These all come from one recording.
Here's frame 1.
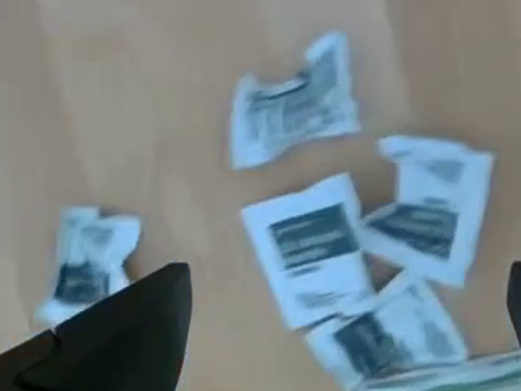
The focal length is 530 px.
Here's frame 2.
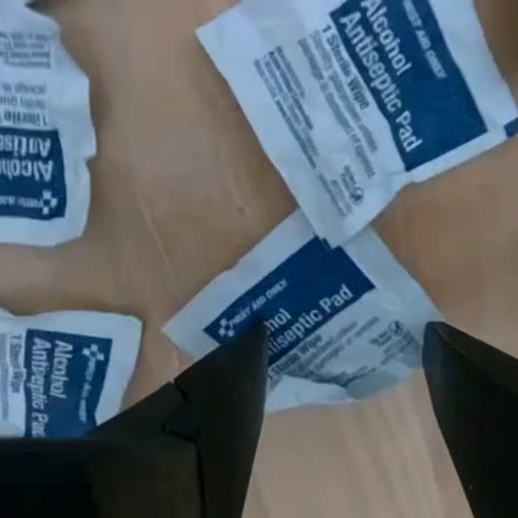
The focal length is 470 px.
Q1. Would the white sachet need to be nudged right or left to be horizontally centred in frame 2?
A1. left

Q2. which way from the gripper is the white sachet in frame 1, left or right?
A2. left

